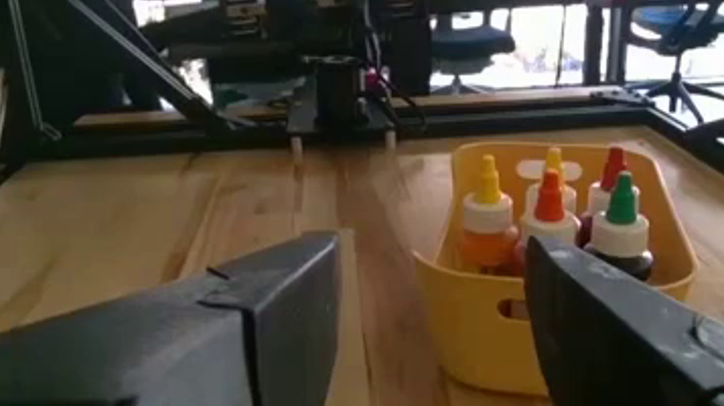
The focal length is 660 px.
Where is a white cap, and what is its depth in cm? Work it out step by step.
Location: (617, 240)
Edge pixels: (593, 232), (647, 238)
Size in pixels = √((647 − 593)² + (238 − 232)²) = 54 px
Physical size ≈ 2.6 cm
Depth = focal length × physical size ÷ size in pixels = 660 × 2.6 ÷ 54 = 31.8 cm
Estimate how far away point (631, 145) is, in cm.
72.4
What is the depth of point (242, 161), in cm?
71.4
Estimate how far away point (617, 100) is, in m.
0.824
